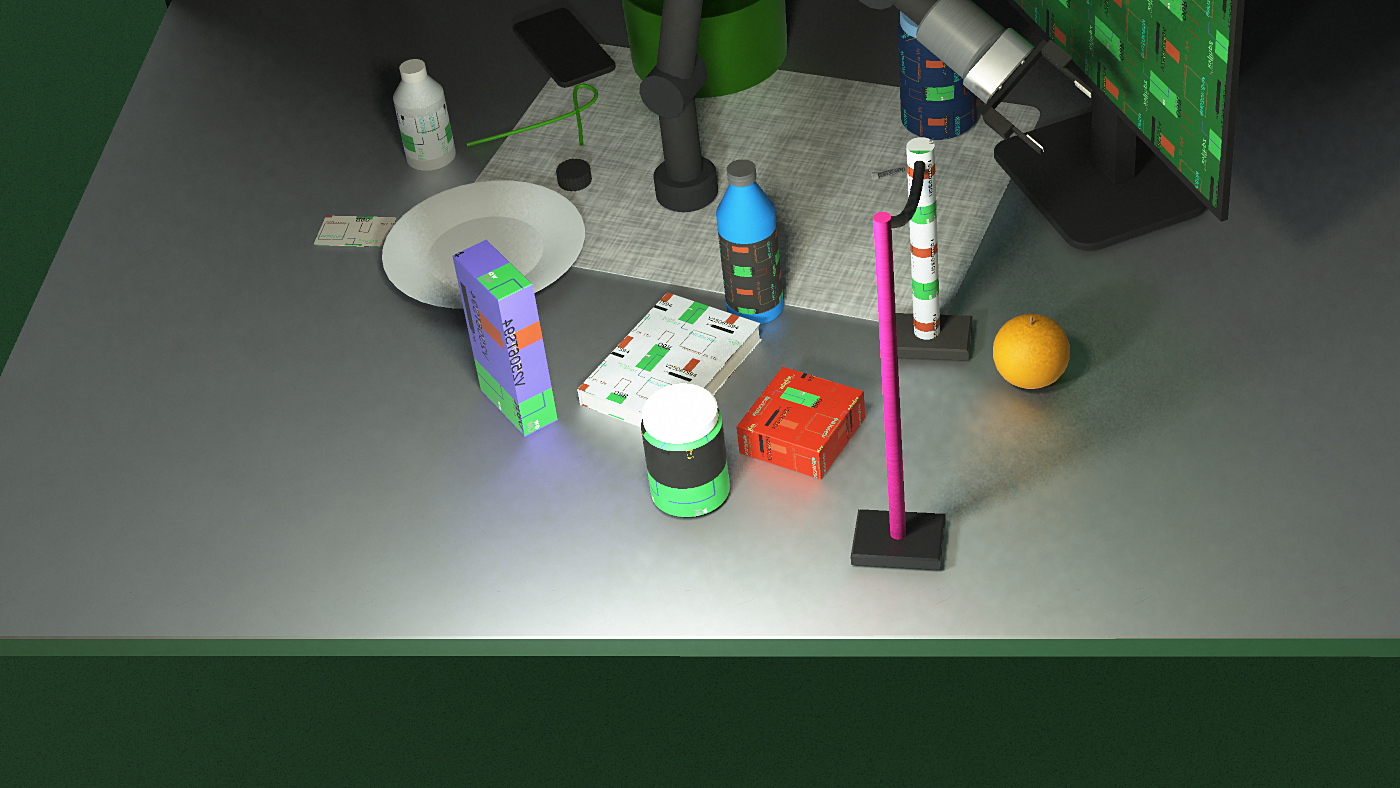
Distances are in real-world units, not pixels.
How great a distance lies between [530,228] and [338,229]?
9.01 inches

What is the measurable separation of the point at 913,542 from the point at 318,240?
0.854 metres

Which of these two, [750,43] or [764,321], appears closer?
[764,321]

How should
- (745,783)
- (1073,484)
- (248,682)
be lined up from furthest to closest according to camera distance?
(248,682) > (745,783) > (1073,484)

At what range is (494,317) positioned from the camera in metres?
2.276

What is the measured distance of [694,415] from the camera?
2197 millimetres

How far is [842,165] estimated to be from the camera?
2658 mm

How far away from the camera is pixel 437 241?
2.617 m

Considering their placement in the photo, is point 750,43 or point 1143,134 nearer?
point 1143,134

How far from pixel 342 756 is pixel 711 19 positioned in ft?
3.645

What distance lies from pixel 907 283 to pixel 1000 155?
0.237 m

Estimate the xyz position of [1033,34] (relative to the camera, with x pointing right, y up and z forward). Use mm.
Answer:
(410, 442, 2821)

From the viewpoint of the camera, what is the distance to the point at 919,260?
2327 mm

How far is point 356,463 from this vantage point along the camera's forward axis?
7.750ft

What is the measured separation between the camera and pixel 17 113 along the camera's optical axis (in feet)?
14.099

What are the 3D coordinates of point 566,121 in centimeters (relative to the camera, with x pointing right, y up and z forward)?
(-16.1, 32.9, 277.5)

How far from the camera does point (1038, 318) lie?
2323 millimetres
